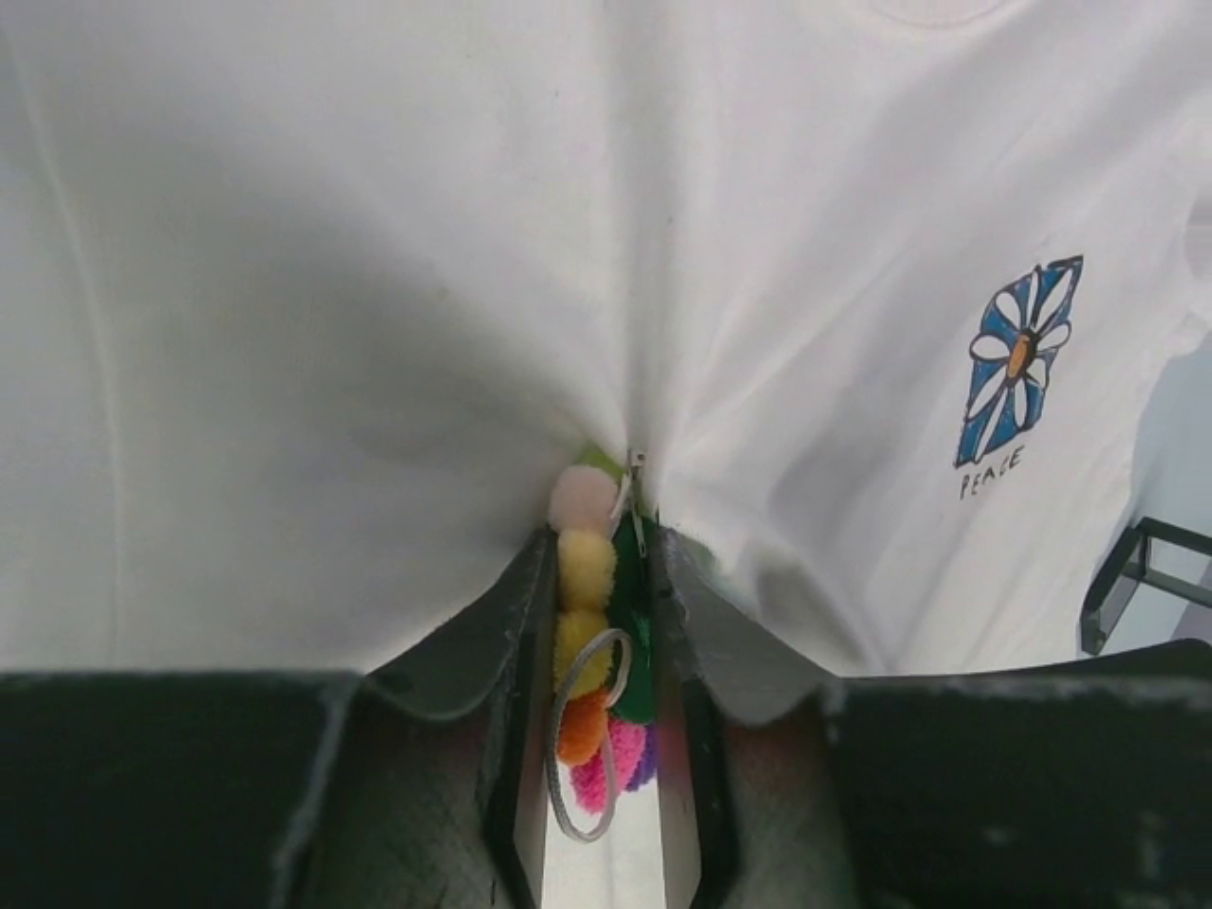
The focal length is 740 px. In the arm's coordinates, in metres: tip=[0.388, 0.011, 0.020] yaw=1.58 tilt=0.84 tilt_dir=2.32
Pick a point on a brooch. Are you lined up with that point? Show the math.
Brooch: pixel (584, 635)
Going straight down, the gripper lands at: (603, 548)
Error right in the image ≈ -0.014 m
Error up in the image ≈ -0.008 m
Image right, in the arm's axes = (cos(yaw), sin(yaw)) = (cos(1.58), sin(1.58)) = (-0.009, 1.000)
Image up, in the arm's axes = (-sin(yaw), cos(yaw)) = (-1.000, -0.009)
Move = error right × image right + error up × image up = -0.014 × (-0.009, 1.000) + (-0.008) × (-1.000, -0.009) = (0.008, -0.014) m
New position = tip + move = (0.388, 0.011) + (0.008, -0.014) = (0.396, -0.003) m
Distance to move = √(0.008² + (-0.014)²) = 0.016 m
Lined up (within 0.02 m)? 0.016 < 0.02, so yes
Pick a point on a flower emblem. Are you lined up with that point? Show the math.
Flower emblem: pixel (1021, 362)
Going straight down, the gripper lands at: (603, 548)
Error right in the image ≈ 0.215 m
Error up in the image ≈ 0.004 m
Image right, in the arm's axes = (cos(yaw), sin(yaw)) = (cos(1.58), sin(1.58)) = (-0.009, 1.000)
Image up, in the arm's axes = (-sin(yaw), cos(yaw)) = (-1.000, -0.009)
Move = error right × image right + error up × image up = 0.215 × (-0.009, 1.000) + 0.004 × (-1.000, -0.009) = (-0.006, 0.215) m
New position = tip + move = (0.388, 0.011) + (-0.006, 0.215) = (0.382, 0.226) m
Distance to move = √((-0.006)² + 0.215²) = 0.215 m
Lined up (within 0.02 m)? 0.215 ≥ 0.02, so no
